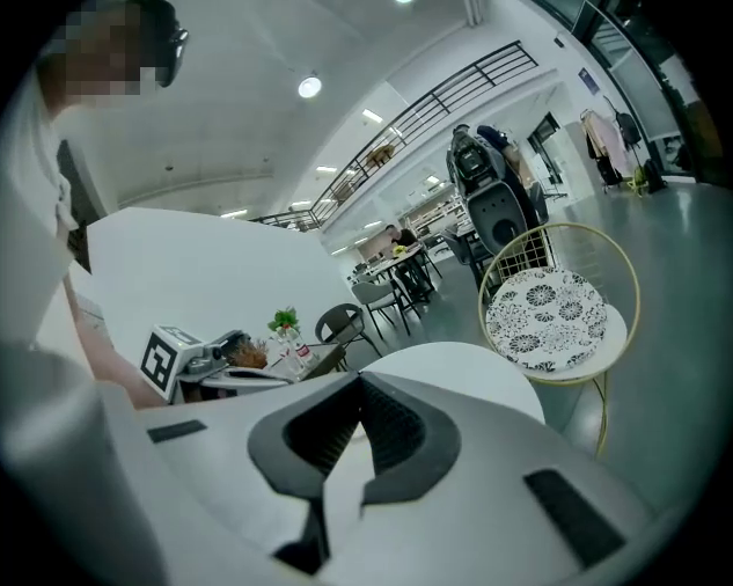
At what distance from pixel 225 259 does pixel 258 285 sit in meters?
0.650

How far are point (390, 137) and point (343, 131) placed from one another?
1360mm

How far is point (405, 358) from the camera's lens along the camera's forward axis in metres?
0.481

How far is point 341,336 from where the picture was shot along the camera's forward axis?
206.2 cm

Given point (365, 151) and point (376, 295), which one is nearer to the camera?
point (376, 295)

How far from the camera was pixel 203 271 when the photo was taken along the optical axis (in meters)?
1.852

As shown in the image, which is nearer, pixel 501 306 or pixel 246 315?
pixel 501 306

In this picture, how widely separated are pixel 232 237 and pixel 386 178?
12.185 ft

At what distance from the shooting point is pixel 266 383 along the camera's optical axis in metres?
0.175

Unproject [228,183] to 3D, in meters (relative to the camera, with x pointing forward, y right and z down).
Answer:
(3.973, -4.213, -3.351)

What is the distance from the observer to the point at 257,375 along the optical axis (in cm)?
21.2

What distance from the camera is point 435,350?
440 mm

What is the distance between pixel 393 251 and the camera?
2.505 metres

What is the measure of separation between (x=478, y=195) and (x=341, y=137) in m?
5.181

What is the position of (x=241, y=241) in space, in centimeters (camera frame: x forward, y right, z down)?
(249.3, -209.4, -86.2)

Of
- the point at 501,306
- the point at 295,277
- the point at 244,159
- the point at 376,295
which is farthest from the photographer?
the point at 244,159

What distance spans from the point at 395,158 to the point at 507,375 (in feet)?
15.775

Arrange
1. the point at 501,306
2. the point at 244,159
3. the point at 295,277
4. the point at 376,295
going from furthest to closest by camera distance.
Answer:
the point at 244,159
the point at 295,277
the point at 376,295
the point at 501,306

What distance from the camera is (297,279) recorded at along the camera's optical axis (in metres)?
3.059

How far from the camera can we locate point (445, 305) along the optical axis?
85.88 inches

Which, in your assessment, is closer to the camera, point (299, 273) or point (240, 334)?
point (240, 334)

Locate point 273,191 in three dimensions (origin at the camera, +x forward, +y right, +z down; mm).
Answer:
(5069, -3170, -3475)

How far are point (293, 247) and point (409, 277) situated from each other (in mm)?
2358
